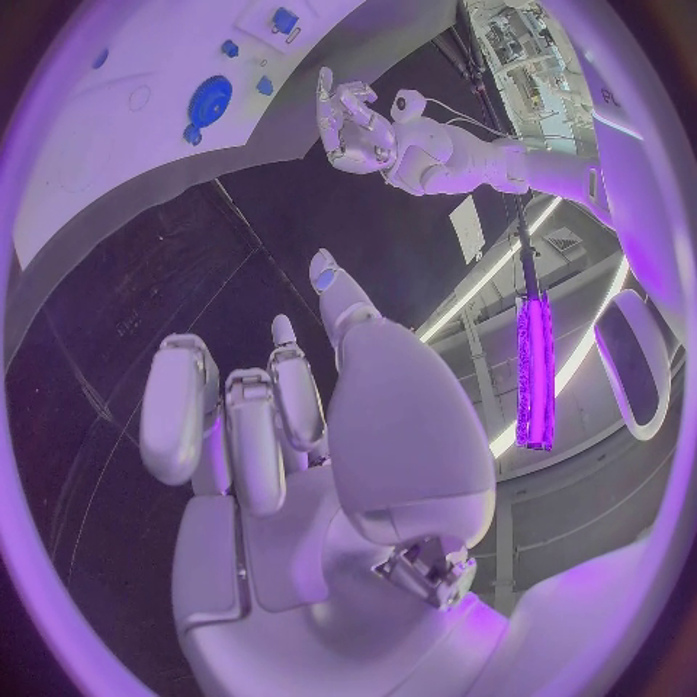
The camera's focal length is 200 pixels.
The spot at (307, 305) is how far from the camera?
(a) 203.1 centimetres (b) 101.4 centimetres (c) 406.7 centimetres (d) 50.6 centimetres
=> b
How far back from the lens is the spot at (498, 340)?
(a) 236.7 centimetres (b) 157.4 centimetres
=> a
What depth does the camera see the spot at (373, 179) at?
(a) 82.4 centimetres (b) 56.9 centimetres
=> a
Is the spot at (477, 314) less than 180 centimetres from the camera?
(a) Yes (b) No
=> b
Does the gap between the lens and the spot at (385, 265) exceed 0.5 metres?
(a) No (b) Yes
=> b
